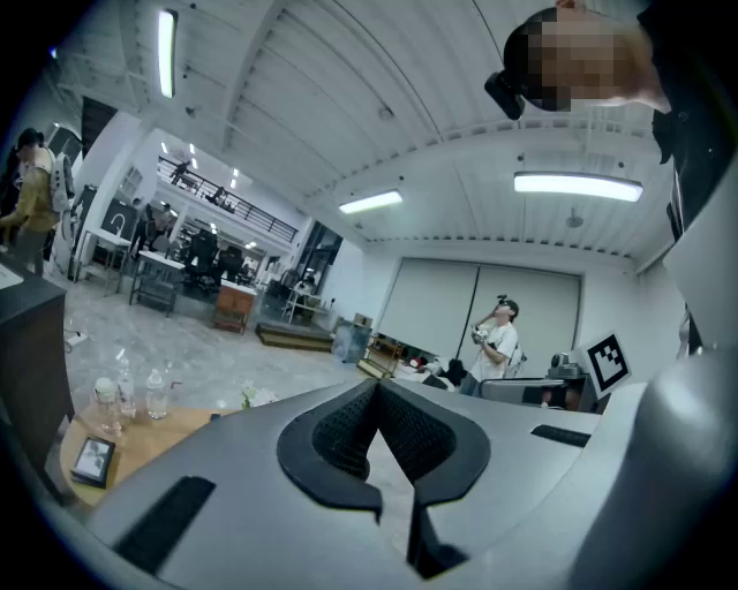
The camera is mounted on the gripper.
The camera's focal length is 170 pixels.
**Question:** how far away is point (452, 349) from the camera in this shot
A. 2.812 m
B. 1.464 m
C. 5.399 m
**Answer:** A.

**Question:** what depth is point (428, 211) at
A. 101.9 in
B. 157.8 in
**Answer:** A.

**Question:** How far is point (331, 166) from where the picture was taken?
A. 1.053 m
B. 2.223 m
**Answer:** B.

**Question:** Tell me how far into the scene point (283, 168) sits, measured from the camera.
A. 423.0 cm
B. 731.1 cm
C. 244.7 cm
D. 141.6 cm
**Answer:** C.

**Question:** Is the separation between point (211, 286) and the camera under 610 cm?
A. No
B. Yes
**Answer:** B.

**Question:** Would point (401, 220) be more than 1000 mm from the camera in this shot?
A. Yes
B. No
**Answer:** A.

